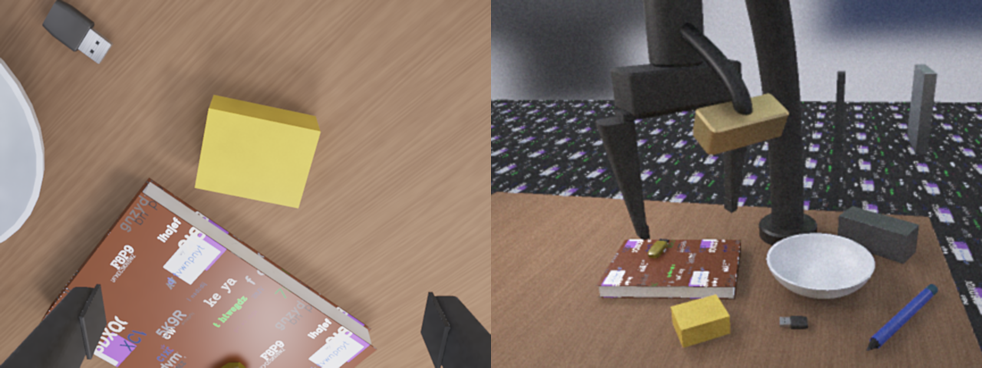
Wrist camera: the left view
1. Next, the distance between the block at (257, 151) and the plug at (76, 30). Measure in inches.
It's about 4.1 in.
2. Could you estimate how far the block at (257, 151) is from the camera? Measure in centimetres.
It's 23.5 cm away.
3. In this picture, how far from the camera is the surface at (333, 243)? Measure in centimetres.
The depth is 28.5 cm.
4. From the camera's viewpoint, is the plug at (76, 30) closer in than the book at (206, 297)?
Yes.
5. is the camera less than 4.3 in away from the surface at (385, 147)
No.
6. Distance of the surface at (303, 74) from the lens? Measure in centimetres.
Maybe 24.1 cm.
